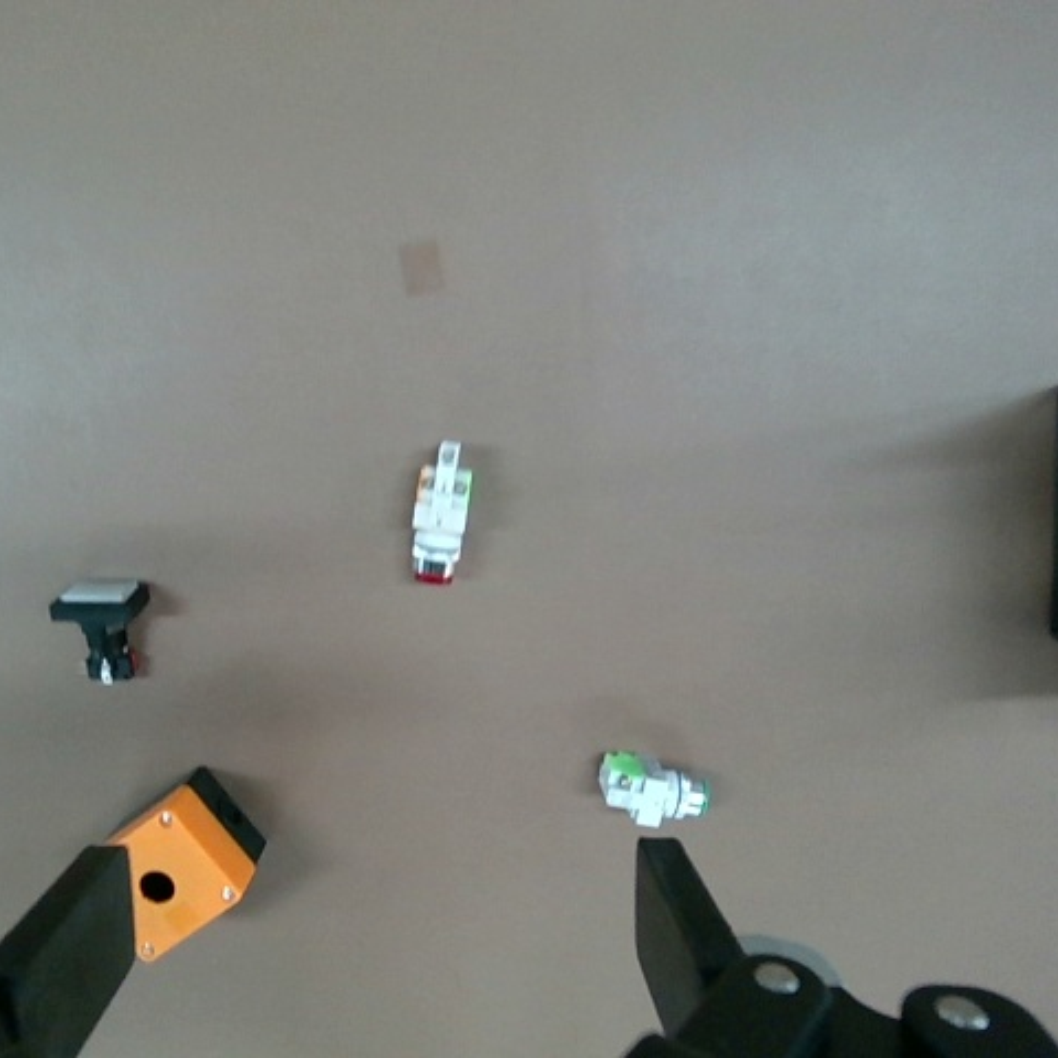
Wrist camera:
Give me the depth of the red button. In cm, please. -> approx. 48.8 cm
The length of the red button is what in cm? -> approx. 8.2 cm
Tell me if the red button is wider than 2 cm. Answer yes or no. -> yes
